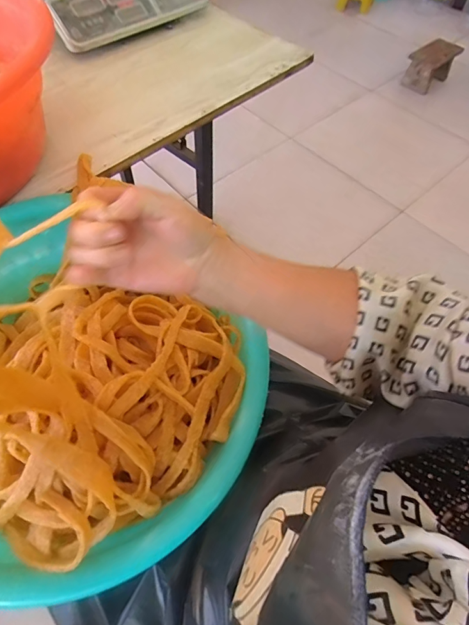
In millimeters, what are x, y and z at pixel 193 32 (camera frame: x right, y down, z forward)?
(-85, -584, 760)

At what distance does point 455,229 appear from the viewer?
1448 millimetres

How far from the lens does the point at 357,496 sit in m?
0.190

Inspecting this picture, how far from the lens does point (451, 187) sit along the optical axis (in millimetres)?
1533

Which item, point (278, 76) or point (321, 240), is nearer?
point (278, 76)

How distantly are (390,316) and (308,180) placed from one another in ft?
4.547

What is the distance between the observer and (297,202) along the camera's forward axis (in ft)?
5.139

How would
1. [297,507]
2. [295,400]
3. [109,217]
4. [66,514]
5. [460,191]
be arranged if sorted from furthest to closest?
[460,191] → [295,400] → [66,514] → [297,507] → [109,217]

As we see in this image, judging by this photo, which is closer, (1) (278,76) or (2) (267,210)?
(1) (278,76)

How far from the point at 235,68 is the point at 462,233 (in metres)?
1.153

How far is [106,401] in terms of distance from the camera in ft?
1.213

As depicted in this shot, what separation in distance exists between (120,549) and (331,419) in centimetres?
26.0

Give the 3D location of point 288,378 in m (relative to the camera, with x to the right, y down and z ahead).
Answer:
(0.073, 0.088, 0.534)

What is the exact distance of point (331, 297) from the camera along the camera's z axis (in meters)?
0.339

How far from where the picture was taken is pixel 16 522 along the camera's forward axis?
37.5 centimetres

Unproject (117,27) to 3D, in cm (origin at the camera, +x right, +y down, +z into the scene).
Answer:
(-23.0, -56.0, 71.3)

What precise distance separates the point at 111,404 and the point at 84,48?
679mm

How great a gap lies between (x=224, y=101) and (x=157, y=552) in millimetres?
648

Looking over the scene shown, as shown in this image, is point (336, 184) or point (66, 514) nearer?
point (66, 514)

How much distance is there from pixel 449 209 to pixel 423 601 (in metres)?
1.608

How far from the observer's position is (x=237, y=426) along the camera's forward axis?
42.3cm

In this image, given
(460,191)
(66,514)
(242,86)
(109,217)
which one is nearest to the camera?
(109,217)

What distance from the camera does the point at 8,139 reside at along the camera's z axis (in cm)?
43.7
